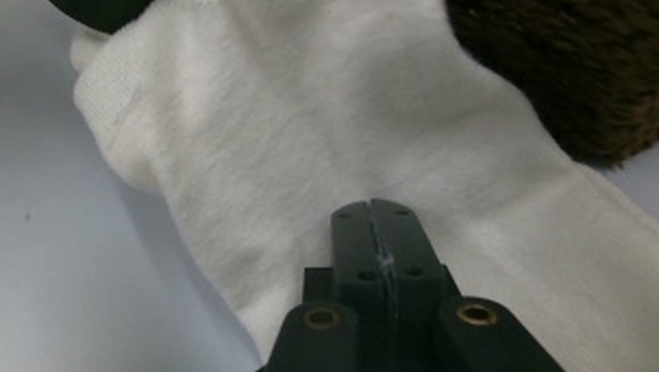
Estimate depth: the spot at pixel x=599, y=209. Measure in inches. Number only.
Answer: 3.7
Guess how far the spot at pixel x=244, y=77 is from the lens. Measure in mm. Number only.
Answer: 91
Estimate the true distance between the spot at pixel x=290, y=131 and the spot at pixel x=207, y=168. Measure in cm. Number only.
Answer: 1.8
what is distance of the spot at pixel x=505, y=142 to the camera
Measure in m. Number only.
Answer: 0.097
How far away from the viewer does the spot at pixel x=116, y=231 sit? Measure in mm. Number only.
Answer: 131
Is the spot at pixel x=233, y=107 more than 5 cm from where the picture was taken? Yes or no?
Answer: yes
